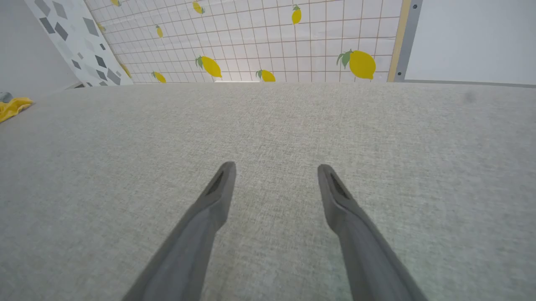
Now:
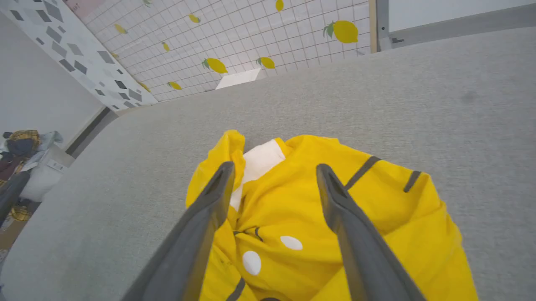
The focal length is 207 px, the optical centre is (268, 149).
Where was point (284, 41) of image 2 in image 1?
[291, 58]
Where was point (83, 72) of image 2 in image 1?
[63, 37]
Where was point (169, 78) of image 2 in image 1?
[155, 68]
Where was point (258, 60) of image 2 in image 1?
[258, 72]
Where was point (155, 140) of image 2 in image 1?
[68, 130]
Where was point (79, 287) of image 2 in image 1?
out of view
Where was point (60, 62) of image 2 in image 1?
[41, 20]
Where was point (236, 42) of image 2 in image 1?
[238, 46]
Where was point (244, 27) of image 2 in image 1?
[251, 31]
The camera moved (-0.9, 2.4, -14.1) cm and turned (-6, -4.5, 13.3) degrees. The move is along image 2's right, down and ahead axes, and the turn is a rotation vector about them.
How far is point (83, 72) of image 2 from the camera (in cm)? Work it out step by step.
Same point in image 1: (63, 37)
Lens distortion: too large to triangulate
Depth by eye ~ 123.1 cm
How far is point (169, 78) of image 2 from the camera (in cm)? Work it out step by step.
Same point in image 1: (155, 68)
Lens distortion: small
With the camera's turn undone = (155, 68) rotated by (6, 4.5, -13.3) degrees = (153, 73)
Disparity in x = 153 - 169 = -16 px
Pixels from centre = 153 - 268 = -115 px
Depth = (focal length * move right - pixels from centre * move ahead) / disparity = (207 * (-0.9) - (-115) * (-14.1)) / (-16) = (-186.3 - 1621.5) / (-16) = -1807.8 / (-16) = 113.0 cm
